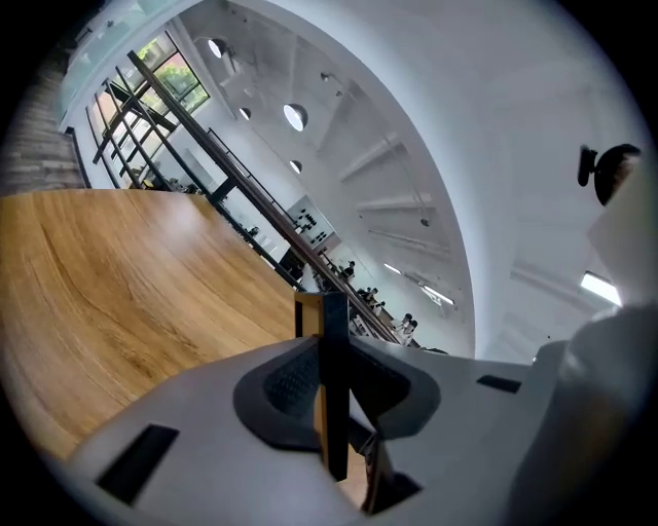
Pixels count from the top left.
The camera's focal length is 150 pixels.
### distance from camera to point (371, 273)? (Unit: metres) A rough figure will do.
~6.61 metres

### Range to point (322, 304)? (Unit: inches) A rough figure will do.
~4 inches

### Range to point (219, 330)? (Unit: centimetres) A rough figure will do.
~28 centimetres

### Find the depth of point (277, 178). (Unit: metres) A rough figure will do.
~5.22 metres

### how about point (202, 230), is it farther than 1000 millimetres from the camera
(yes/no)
No

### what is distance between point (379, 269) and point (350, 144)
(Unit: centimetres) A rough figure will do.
~492 centimetres

